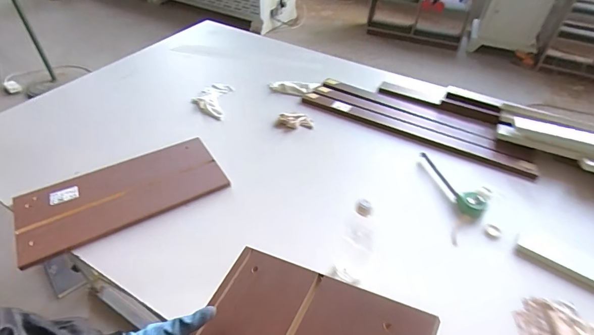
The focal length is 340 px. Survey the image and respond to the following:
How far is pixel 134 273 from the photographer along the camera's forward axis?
2.752 feet

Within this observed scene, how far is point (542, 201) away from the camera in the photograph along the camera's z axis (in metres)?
0.926

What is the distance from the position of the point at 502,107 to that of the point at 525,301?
731 mm

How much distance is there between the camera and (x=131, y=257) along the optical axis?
0.836 metres

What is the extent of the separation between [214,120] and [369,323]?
890mm

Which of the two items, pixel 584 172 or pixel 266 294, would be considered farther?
pixel 584 172

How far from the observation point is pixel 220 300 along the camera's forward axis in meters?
0.545

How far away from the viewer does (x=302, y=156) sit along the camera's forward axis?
1.146 m

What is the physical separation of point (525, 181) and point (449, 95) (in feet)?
1.409

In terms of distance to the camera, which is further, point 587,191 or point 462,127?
point 462,127

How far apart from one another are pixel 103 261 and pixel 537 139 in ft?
4.147

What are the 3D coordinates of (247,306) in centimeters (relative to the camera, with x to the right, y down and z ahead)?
(-7.7, 21.4, 52.2)

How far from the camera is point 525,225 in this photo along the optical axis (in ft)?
2.775

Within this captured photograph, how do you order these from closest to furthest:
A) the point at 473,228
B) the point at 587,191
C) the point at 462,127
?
the point at 473,228 → the point at 587,191 → the point at 462,127

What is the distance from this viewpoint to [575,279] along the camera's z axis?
0.746 meters

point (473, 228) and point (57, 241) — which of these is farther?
point (473, 228)

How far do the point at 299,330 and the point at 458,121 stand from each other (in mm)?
992

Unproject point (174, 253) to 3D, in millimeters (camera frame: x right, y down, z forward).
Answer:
(-316, 222, 875)

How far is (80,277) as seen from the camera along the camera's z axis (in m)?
1.466

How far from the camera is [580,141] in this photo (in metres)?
1.010

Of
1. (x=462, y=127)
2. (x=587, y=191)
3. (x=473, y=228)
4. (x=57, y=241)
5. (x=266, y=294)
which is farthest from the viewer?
(x=462, y=127)

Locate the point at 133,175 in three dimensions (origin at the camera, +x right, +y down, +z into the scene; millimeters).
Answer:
(-442, 21, 919)

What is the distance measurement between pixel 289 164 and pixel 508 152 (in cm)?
70.3
